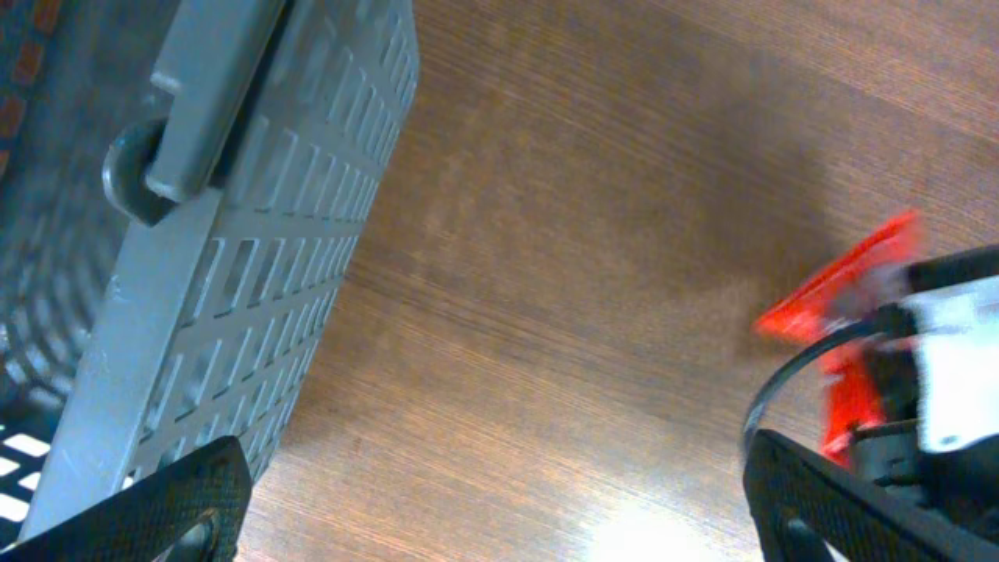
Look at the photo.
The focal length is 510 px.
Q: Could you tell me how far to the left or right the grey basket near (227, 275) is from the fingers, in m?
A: That's 0.082 meters to the left.
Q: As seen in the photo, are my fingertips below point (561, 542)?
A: No.
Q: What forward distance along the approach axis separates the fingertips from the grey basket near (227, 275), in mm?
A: Roughly 68 millimeters ahead of the tips.
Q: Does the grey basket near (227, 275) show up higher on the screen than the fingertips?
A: Yes.
